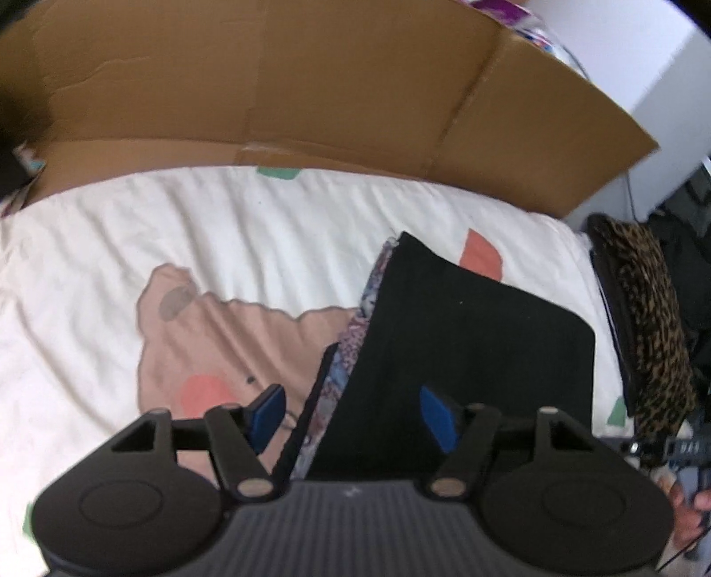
(1) If I drew a straight line from the point at (566,305) to the point at (328,401), how long would it be in meters? No need to be exact. Number only.
Solution: 0.27
(2) Less than 0.21 m between the lens and the point at (566,305)? True or false?
Solution: False.
(3) Can you estimate how far the point at (571,112) is from the point at (315,85) in meters? No need to be exact. Number only.
Solution: 0.25
(4) What's the range from the camera to the point at (315,85) in meters? No need to be exact. Number only.
Solution: 0.24
(5) Is the point at (239,271) further away from the camera than the point at (328,401)? True or false?
Solution: True.
